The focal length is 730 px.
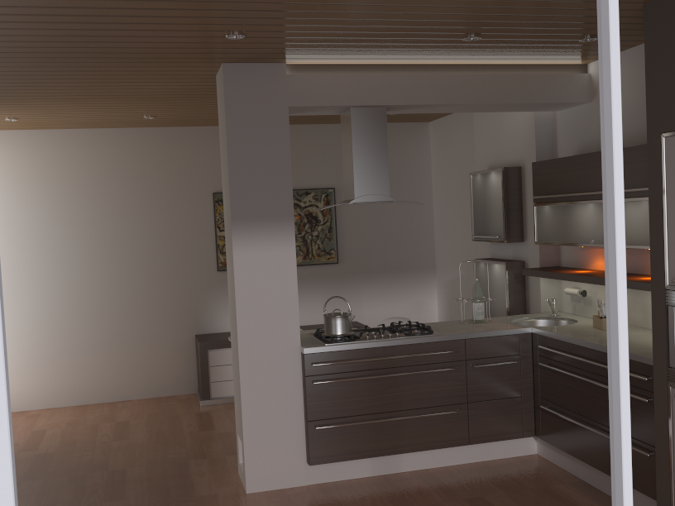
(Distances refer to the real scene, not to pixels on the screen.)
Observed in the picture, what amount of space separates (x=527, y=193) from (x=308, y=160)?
8.66 feet

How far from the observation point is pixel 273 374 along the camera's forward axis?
465 cm

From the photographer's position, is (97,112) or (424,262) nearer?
(97,112)

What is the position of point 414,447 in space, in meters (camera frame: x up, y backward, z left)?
(-1.28, -4.83, -0.51)

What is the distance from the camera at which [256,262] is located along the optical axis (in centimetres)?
459

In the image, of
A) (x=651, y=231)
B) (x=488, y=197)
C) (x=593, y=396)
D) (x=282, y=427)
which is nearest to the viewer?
(x=651, y=231)

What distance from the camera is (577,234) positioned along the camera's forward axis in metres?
4.87

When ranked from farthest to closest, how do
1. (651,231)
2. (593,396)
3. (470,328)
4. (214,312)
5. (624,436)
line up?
(214,312)
(470,328)
(593,396)
(651,231)
(624,436)

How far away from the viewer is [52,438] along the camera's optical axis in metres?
6.04

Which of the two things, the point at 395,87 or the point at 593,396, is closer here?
the point at 593,396

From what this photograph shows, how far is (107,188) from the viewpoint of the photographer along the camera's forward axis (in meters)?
7.15

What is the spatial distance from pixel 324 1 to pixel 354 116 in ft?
4.93

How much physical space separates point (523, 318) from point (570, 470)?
1.17 m

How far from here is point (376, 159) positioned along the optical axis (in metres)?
4.85

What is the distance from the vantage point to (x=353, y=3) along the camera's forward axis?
340cm

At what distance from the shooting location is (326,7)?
11.3 feet

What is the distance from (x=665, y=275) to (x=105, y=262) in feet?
17.2

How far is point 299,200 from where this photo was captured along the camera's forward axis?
300 inches

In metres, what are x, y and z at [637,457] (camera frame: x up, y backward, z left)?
(-1.11, -4.01, -1.62)

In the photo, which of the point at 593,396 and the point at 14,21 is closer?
the point at 14,21

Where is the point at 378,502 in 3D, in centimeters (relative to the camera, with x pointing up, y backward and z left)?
(-150, -440, -24)

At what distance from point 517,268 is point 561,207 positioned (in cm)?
93

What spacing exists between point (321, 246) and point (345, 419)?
127 inches
